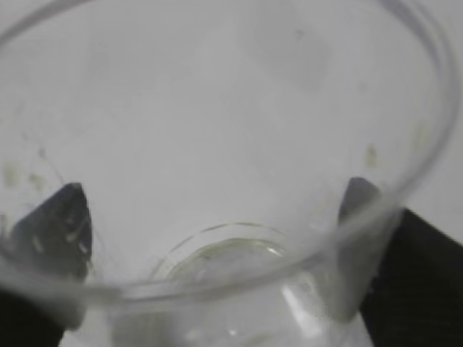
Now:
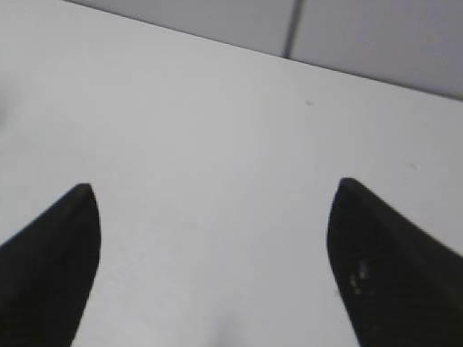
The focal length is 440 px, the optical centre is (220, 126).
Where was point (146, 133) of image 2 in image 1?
[130, 18]
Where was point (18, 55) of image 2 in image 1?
out of view
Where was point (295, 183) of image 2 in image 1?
[292, 25]
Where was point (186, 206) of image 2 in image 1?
[180, 58]
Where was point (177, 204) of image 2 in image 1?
[170, 58]
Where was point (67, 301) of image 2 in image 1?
on the gripper
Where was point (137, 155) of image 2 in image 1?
[123, 33]
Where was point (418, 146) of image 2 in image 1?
out of view
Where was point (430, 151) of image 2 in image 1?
out of view
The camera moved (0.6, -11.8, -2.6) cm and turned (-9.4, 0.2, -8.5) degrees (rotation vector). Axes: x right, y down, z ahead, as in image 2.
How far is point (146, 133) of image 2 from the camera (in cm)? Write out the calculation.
Same point in image 1: (130, 18)
Lens distortion: small
With the camera's turn undone = (130, 18) rotated by (9.4, -0.2, 8.5) degrees = (147, -76)
Disparity in y = -76 - 133 = -209 px
Pixels from centre = -76 - 126 = -202 px
Depth = (focal length · move down - pixels from centre · move ahead) / disparity = (440 · (-11.8) - (-202) · (-2.6)) / (-209) = (-5192 - 525.2) / (-209) = -5717.2 / (-209) = 27.4 cm
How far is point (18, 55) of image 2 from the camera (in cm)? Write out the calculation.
Same point in image 1: out of view, so can't triangulate
Estimated depth ≈ 32.0 cm
